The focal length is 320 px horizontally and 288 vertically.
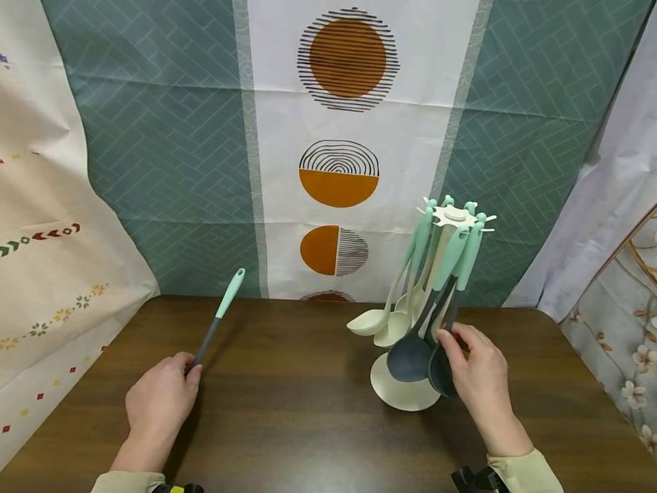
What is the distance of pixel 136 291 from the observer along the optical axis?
30.10 inches

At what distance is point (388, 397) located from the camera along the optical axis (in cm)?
57.9

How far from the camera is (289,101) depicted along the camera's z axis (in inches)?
21.75

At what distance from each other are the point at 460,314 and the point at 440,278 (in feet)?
1.488

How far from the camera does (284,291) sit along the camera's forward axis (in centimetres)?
80.2

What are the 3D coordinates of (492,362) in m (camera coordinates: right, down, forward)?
(0.217, 0.170, 0.407)

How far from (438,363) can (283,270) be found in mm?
407

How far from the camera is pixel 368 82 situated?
1.705 feet

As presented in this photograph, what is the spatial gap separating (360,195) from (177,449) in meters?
0.562

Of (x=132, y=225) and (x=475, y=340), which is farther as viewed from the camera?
(x=132, y=225)

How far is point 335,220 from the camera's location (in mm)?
677

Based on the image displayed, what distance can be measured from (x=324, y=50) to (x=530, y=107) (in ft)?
1.162

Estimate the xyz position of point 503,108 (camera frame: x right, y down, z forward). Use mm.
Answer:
(297, -260, 523)

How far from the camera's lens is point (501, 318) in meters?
0.761

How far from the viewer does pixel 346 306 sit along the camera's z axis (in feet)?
2.675

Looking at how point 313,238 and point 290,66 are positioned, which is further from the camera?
point 313,238

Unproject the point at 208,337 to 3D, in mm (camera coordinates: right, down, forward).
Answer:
(-213, 181, 602)

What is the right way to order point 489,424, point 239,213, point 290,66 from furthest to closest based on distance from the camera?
point 239,213
point 290,66
point 489,424

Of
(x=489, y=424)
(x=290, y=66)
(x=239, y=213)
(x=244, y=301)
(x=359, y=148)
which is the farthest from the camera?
(x=244, y=301)

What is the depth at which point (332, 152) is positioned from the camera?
59.4 cm

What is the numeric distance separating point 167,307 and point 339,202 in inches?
19.64

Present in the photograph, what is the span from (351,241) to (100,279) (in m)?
0.510

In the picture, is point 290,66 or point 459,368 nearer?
point 459,368
